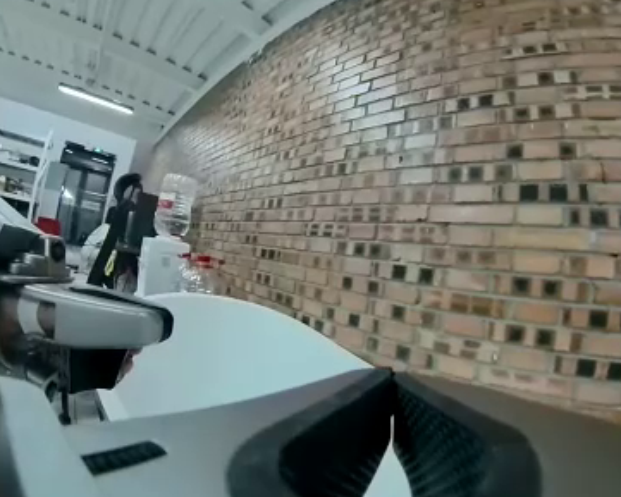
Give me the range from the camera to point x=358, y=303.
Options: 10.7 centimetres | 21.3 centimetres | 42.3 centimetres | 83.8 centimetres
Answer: 83.8 centimetres
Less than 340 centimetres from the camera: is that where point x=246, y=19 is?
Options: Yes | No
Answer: Yes
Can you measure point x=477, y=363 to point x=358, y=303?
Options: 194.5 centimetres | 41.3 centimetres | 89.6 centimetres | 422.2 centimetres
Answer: 41.3 centimetres
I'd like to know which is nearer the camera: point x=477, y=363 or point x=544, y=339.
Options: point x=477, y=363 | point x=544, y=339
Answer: point x=544, y=339
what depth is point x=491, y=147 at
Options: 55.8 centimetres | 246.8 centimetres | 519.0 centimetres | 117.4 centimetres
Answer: 55.8 centimetres
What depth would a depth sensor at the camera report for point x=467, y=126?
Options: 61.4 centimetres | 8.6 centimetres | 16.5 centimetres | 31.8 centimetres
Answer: 61.4 centimetres
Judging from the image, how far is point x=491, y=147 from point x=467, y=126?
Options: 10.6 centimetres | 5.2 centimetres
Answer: 10.6 centimetres
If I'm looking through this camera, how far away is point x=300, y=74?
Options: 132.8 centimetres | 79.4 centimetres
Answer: 132.8 centimetres
